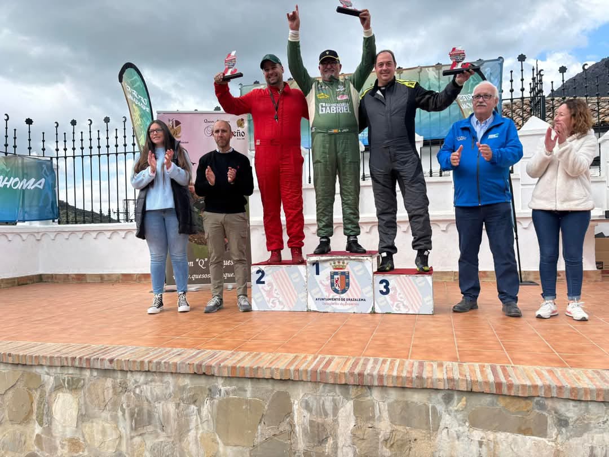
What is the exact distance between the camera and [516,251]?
592cm

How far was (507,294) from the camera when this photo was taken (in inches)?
142

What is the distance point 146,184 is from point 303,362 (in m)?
2.53

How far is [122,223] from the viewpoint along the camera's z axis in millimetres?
7254

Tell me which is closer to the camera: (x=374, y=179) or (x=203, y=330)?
(x=203, y=330)

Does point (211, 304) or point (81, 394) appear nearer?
point (81, 394)

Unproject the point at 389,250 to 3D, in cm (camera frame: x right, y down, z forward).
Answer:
(78, 20, 393)

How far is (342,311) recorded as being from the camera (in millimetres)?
3922

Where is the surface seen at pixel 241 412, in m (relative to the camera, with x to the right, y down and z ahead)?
(-0.36, 1.05, 2.43)

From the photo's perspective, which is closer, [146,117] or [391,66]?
[391,66]

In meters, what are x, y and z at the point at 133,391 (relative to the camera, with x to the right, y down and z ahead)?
(-1.04, 0.99, 2.60)

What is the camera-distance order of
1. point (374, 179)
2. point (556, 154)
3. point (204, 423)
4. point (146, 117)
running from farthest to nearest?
1. point (146, 117)
2. point (374, 179)
3. point (556, 154)
4. point (204, 423)

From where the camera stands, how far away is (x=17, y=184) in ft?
23.7

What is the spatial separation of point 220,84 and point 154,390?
2721 mm

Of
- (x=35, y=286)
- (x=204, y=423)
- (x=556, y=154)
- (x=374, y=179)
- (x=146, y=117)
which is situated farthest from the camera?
(x=35, y=286)

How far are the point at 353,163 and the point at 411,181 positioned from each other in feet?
1.88

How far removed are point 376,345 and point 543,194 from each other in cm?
186

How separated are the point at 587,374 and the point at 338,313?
211cm

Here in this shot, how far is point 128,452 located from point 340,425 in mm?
1376

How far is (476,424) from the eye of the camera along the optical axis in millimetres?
2105

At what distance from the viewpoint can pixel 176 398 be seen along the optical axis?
253cm

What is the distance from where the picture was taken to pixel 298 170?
4.11 metres

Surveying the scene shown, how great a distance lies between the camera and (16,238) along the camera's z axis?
23.8 feet
